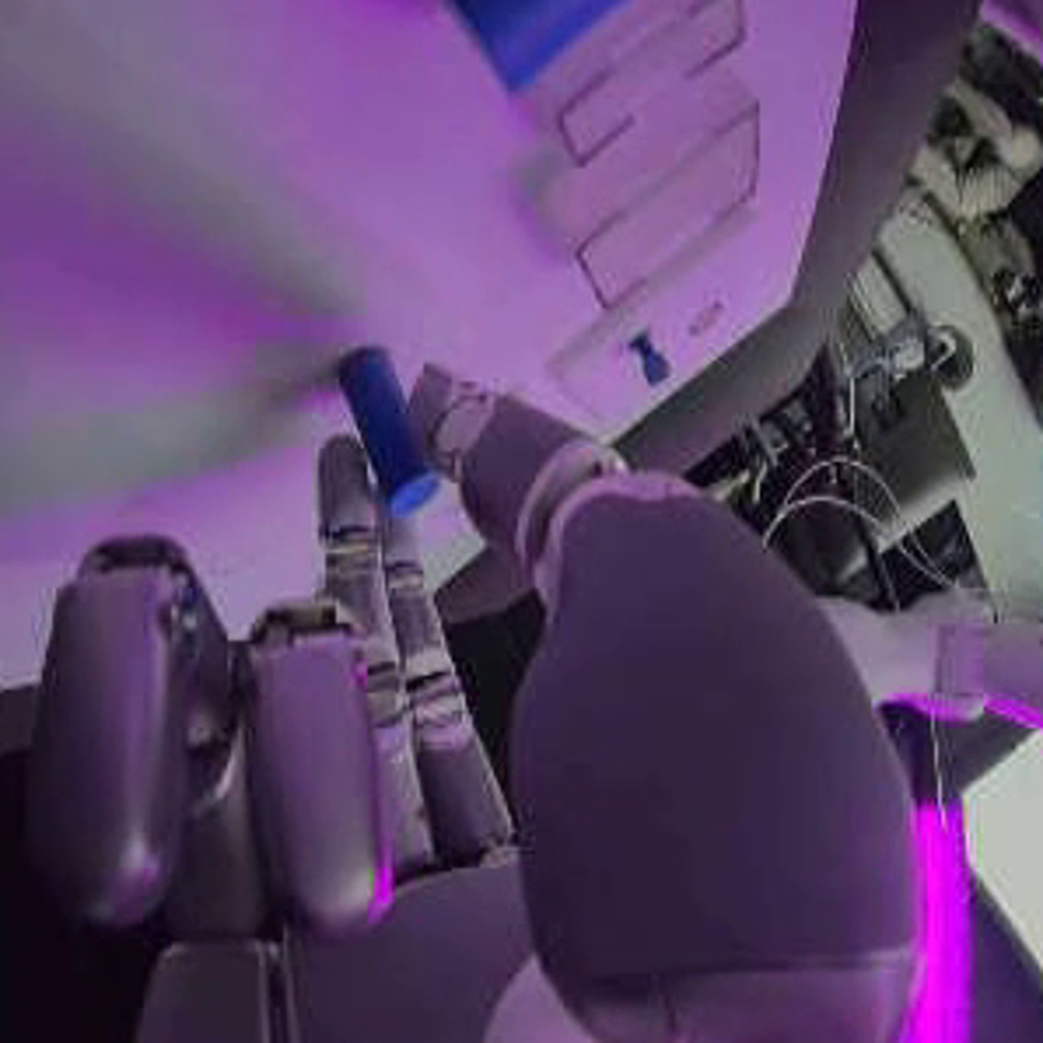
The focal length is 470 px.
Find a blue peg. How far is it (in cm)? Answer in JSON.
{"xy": [386, 432], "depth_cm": 11.6}
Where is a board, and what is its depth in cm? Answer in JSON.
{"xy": [152, 239], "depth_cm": 6.8}
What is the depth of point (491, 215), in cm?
11.8
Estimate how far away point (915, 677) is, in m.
0.399
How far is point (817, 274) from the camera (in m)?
0.284
